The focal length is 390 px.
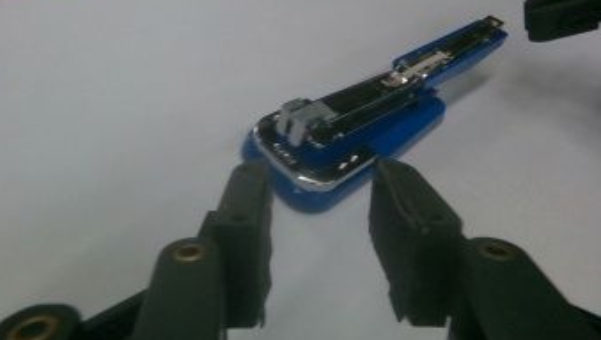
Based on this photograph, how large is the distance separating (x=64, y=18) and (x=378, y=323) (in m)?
0.27

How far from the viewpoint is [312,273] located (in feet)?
0.54

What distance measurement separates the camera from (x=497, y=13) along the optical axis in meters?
0.40

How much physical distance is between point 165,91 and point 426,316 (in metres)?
0.19

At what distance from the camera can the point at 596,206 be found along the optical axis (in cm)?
23.0

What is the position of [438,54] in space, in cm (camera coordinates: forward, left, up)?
(25.0, -8.9, 7.5)

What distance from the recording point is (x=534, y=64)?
33.9 cm

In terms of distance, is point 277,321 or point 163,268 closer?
point 163,268

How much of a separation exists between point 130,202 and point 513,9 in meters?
0.43

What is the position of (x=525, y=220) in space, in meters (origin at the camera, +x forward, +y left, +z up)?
(0.210, -0.120, -0.027)

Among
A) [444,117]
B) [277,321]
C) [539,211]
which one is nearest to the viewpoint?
[277,321]

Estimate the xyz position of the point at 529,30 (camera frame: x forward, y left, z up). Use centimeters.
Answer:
(27.2, -15.9, 9.7)

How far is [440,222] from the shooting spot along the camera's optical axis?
0.242 feet

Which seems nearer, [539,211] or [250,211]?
[250,211]

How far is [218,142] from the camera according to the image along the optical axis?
20.4cm

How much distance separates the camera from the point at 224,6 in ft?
1.00

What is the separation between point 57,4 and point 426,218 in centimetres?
29.8

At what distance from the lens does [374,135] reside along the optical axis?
212 mm

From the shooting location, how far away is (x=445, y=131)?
0.819 feet

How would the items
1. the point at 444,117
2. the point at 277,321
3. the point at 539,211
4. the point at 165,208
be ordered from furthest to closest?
the point at 444,117 > the point at 539,211 > the point at 165,208 > the point at 277,321

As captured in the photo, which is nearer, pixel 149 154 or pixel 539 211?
pixel 149 154

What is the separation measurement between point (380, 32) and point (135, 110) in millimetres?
212

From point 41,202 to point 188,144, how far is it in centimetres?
7.1
